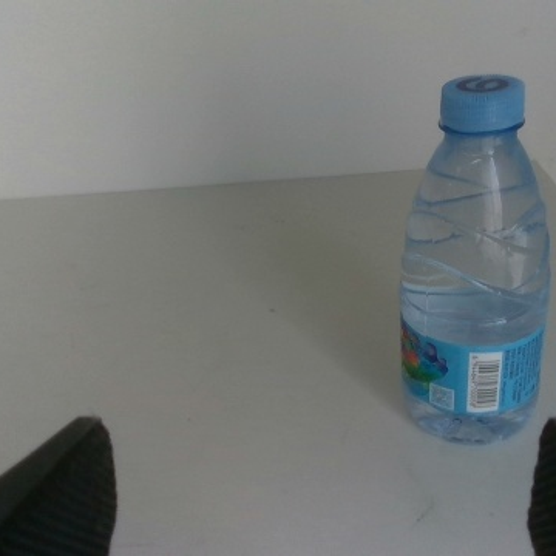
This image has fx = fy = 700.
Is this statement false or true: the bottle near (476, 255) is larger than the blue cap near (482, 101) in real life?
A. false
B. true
B. true
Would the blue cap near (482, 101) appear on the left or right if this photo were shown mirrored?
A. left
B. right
A. left
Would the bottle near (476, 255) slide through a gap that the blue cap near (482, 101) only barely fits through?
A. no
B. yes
A. no
